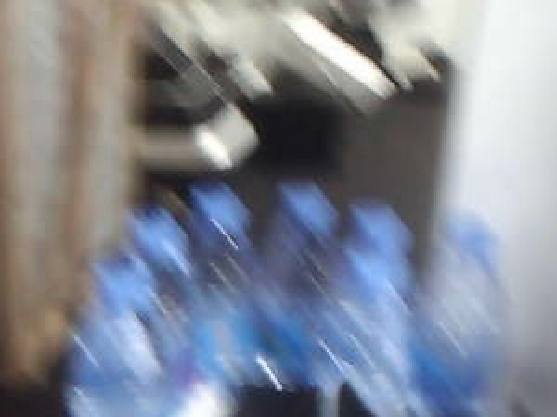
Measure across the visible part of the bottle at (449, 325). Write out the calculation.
Actual size ~ 6.9 cm
Edges: (416, 325), (505, 325)
Apparent size = 505 - 416 = 89 px
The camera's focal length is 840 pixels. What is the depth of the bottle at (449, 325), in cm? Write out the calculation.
Depth = focal length * actual size / apparent size = 840 * 6.9 / 89 = 65.1 cm
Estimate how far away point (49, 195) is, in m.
2.014
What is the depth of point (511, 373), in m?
0.739
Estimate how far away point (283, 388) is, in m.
0.682
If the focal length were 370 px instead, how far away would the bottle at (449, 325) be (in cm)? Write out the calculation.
Depth = focal length * actual size / apparent size = 370 * 6.9 / 89 = 28.7 cm
